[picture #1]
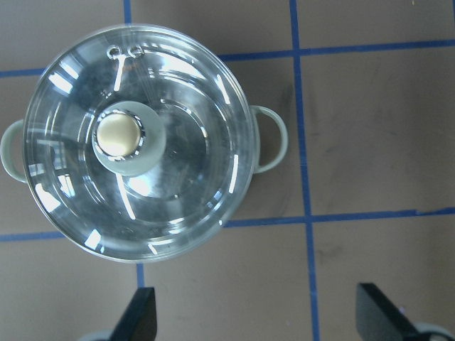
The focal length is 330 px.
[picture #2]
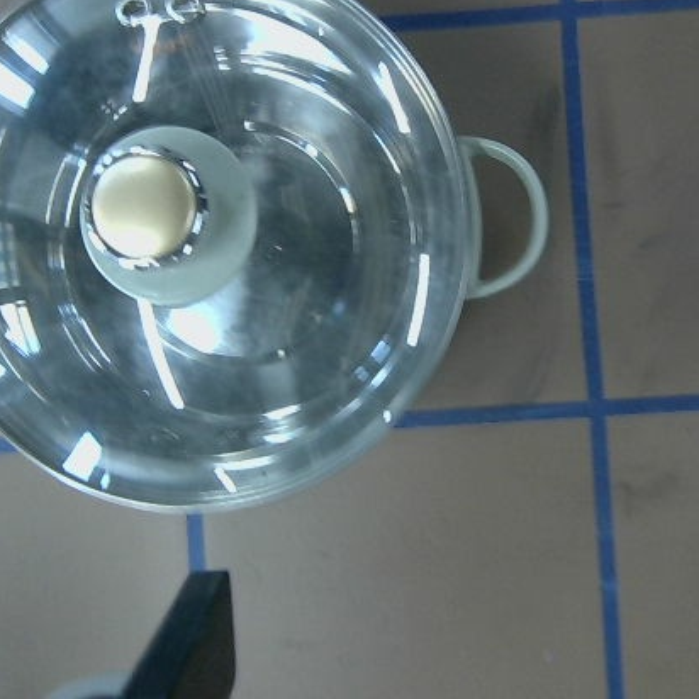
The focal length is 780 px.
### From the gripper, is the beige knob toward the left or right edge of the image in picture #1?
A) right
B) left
B

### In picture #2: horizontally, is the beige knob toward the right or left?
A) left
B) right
A

